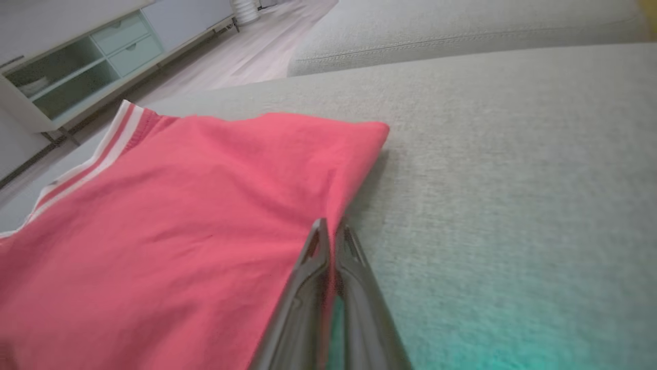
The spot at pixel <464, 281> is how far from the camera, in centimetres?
Looks like 8.6 cm.

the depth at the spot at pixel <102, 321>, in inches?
Somewhere near 3.5 in.

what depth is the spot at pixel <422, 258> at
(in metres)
The spot at pixel <422, 258> sits about 0.095 m away.

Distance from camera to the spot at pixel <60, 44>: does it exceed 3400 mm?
no

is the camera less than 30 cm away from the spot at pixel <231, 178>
yes

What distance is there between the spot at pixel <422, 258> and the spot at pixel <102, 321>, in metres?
Around 0.119 m.

